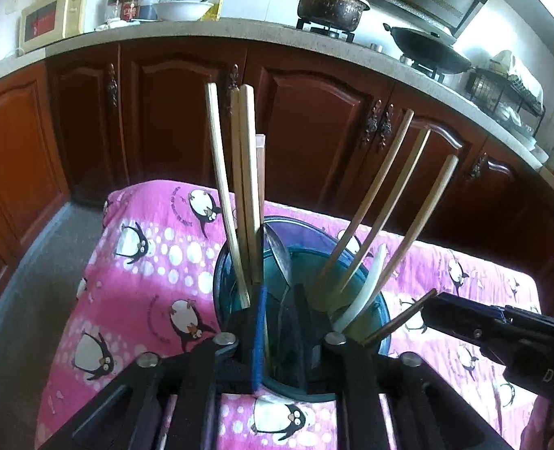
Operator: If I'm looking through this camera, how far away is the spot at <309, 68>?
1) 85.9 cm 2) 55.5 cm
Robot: 2)
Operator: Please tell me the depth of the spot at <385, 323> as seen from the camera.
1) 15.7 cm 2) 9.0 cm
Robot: 1)
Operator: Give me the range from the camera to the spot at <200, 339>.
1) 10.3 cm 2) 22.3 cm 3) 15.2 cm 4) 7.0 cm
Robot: 2)
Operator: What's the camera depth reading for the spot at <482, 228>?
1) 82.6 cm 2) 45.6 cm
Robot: 1)
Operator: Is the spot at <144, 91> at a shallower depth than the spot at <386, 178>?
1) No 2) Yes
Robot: 2)
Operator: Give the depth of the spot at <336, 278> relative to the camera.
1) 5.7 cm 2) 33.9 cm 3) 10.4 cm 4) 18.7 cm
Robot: 4)
